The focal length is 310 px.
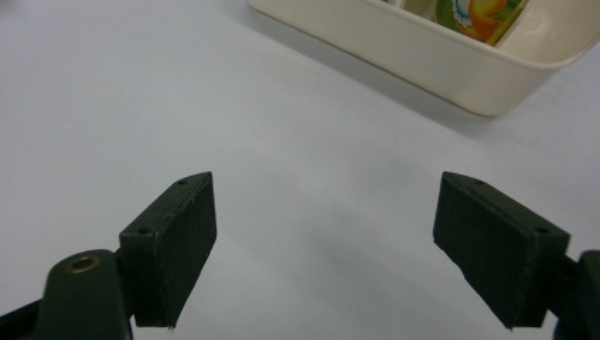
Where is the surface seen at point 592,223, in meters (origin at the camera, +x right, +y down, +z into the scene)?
(0.155, 0.028, 0.162)

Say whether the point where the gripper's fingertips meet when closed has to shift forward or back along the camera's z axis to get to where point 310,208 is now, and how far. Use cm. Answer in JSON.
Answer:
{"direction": "forward", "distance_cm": 5.0}

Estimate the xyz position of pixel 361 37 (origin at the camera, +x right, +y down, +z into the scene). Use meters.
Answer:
(0.039, -0.083, 0.193)

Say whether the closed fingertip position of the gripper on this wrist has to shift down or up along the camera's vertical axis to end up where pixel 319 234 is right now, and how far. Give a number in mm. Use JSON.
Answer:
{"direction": "down", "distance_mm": 26}

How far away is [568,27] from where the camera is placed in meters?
0.205

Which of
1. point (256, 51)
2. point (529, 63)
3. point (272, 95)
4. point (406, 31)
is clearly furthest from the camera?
point (256, 51)

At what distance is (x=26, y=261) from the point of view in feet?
0.480

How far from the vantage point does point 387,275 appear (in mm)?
146

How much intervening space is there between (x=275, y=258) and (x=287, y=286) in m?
0.015

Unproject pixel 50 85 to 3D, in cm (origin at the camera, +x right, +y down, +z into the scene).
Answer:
(-16.5, -5.5, 20.2)

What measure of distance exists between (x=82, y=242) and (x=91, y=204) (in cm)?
2.1

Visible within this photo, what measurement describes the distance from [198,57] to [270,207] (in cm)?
12.7

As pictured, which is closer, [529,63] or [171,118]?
[529,63]

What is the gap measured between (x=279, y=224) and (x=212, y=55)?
0.134 metres

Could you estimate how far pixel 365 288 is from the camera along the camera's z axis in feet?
0.469

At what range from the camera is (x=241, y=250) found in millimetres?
151

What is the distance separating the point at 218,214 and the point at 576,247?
0.183 m

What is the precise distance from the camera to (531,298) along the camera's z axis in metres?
0.068

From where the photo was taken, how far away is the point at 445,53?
16.6 centimetres

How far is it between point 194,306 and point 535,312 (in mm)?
125

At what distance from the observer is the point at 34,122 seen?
0.187 m

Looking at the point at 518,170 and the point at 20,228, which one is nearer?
the point at 20,228

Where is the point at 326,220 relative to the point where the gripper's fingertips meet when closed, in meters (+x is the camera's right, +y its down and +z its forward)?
(0.005, 0.020, 0.047)

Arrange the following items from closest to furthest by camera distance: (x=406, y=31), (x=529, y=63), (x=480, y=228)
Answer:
(x=480, y=228), (x=529, y=63), (x=406, y=31)

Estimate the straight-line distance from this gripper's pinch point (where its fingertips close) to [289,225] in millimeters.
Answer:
52

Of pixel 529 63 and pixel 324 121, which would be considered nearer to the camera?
pixel 529 63

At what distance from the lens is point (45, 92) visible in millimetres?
199
